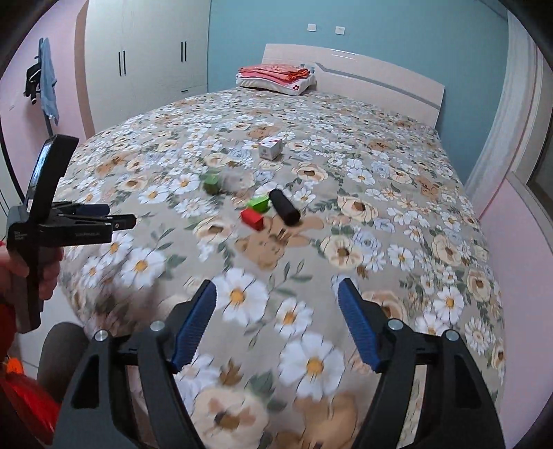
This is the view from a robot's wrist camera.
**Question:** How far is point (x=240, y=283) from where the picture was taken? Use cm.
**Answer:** ~27.7 cm.

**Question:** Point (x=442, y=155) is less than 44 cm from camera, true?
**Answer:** No.

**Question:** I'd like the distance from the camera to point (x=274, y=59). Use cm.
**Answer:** ~165.7 cm.

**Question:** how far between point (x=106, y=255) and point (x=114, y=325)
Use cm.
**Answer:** ~13.5 cm.

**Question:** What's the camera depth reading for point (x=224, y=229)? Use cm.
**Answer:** ~35.0 cm.

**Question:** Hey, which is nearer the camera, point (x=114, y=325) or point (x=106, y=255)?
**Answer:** Point (x=114, y=325).

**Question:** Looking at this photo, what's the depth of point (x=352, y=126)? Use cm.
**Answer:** ~94.0 cm.

